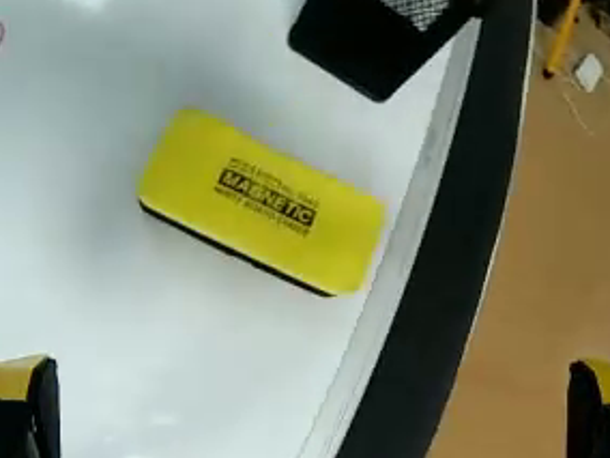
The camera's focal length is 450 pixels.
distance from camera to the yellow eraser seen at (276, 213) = 199 millimeters
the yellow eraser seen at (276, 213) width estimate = 50 millimeters
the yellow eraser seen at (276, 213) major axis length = 110 millimeters
